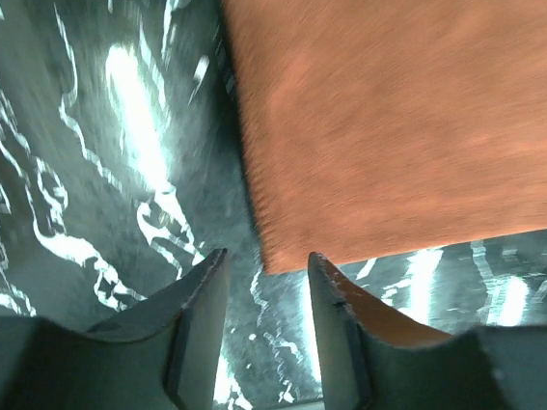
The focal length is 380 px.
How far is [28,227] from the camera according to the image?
0.648ft

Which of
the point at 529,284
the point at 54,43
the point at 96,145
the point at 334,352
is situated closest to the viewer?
the point at 334,352

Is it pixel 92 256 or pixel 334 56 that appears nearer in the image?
pixel 334 56

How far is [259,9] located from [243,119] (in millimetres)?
47

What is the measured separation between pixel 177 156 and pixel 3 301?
13.9 cm

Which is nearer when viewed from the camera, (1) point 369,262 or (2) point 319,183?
(2) point 319,183

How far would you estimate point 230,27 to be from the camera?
15.6 centimetres

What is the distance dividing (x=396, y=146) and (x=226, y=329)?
15.9 cm

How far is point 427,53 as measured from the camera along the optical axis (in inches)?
6.83

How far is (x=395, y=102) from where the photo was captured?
180 millimetres

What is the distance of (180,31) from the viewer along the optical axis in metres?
0.16

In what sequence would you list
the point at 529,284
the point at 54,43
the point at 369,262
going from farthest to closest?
the point at 529,284 → the point at 369,262 → the point at 54,43

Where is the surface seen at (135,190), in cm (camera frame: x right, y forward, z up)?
(-7.2, 19.6, 0.7)

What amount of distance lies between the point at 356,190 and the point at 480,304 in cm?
15.6

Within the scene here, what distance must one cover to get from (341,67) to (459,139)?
72 millimetres

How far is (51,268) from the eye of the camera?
21.1 centimetres

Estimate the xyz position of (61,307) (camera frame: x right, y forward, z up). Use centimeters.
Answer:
(-12.9, 22.5, -6.2)

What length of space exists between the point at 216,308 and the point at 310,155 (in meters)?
0.10

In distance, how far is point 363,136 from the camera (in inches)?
7.20

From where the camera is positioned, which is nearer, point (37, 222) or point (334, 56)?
point (334, 56)

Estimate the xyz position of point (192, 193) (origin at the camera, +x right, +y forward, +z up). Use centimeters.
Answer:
(-4.3, 20.1, 0.6)

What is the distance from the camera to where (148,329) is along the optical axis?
2.84 inches

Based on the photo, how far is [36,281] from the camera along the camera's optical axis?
0.700 feet
